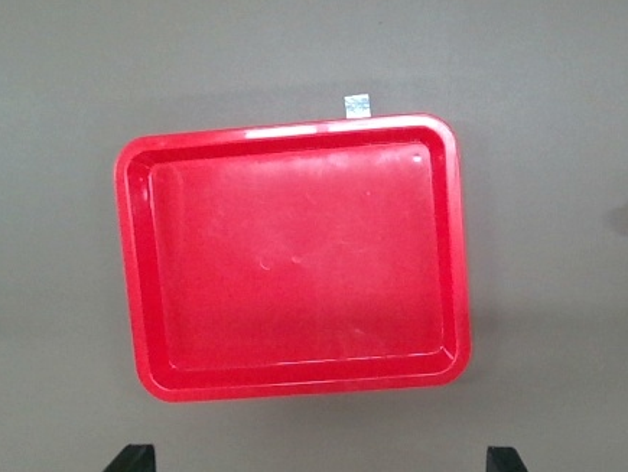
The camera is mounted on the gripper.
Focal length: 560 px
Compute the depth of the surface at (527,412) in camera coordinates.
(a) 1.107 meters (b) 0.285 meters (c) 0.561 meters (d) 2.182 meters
c
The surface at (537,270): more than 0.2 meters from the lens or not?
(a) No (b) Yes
b
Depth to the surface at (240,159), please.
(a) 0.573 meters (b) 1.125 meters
a
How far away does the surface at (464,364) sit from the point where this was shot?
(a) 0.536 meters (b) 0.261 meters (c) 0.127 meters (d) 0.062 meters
a
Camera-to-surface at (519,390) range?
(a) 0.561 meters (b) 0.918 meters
a
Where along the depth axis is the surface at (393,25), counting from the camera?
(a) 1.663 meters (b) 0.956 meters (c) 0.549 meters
c
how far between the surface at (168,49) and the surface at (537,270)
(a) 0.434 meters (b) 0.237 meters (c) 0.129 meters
a
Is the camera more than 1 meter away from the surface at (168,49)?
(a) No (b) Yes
a
